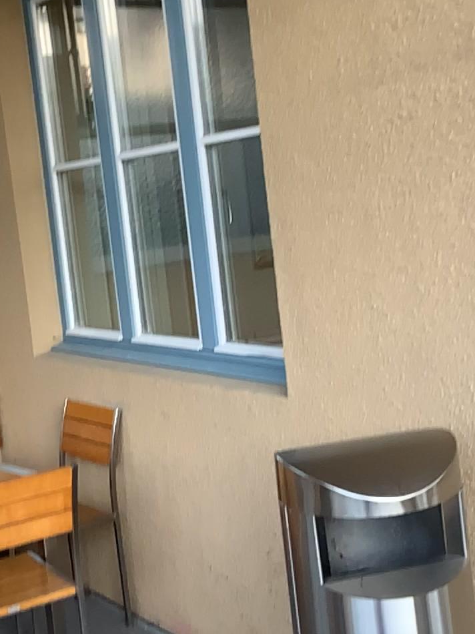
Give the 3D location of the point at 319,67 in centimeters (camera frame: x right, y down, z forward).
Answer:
(22, -68, 287)

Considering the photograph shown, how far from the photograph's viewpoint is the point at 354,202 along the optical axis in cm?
285

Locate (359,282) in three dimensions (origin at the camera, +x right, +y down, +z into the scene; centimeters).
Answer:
(33, -9, 288)

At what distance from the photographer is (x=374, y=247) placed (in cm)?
281

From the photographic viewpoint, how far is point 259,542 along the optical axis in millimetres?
3436

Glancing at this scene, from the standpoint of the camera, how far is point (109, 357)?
4.22 m

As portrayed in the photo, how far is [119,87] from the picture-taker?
419cm

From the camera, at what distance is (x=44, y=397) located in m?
4.76

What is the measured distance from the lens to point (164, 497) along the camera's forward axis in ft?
13.1

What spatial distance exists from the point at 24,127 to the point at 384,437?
9.51 feet

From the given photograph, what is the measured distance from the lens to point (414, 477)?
2211mm

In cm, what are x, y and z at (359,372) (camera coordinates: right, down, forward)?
(33, 15, 294)

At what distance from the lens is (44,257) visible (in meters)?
4.69
